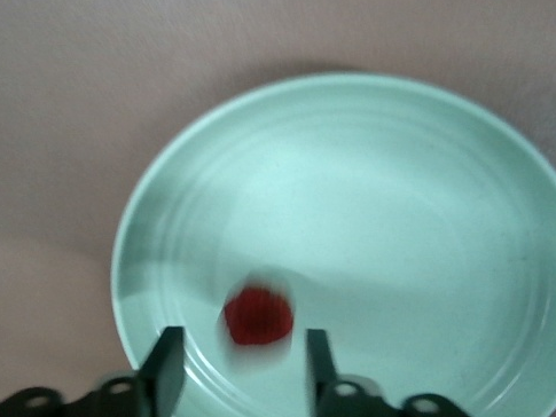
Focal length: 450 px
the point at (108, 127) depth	20.0 cm
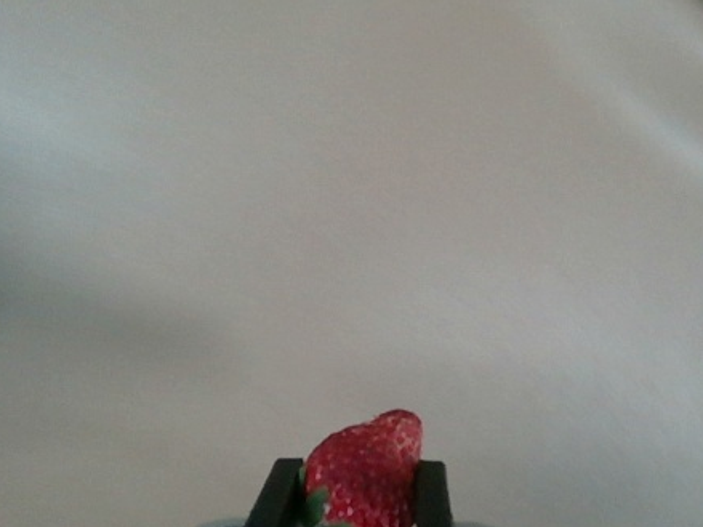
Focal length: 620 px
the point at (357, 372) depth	32.8 cm
